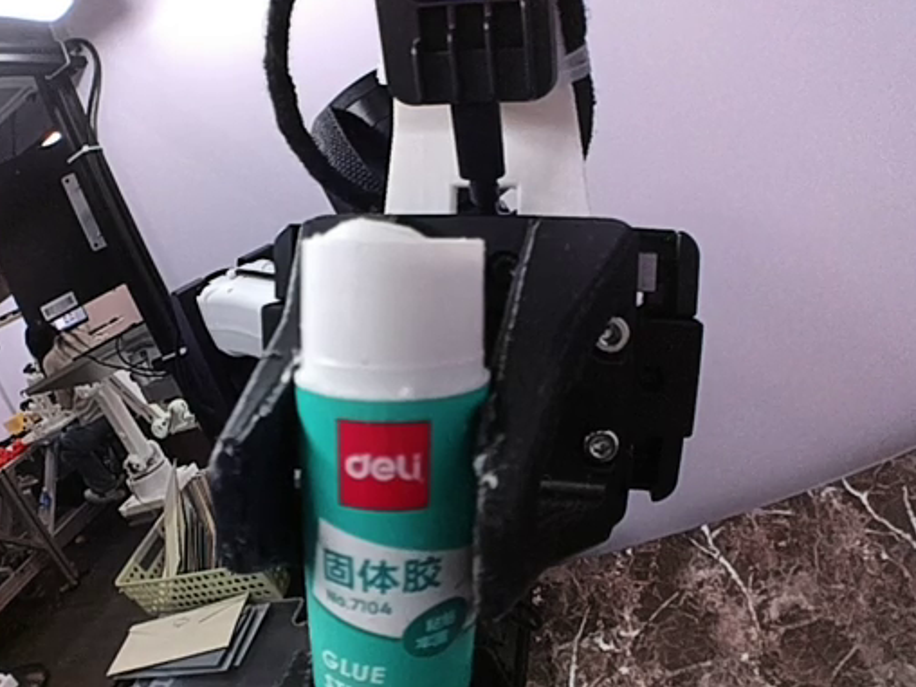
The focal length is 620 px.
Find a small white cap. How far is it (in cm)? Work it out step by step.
Location: (392, 296)
Opposite edges: (302, 309), (482, 309)
Size in pixels = 482 − 302 = 180 px
Real size ≈ 1.9 cm
Distance = focal length × real size ÷ size in pixels = 620 × 1.9 ÷ 180 = 6.5 cm
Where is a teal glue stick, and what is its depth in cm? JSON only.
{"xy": [392, 377], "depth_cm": 6.2}
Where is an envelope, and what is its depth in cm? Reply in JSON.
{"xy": [179, 637], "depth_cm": 74.1}
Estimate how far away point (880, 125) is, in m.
0.434
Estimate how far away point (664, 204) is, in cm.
51.8
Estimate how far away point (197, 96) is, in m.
0.572
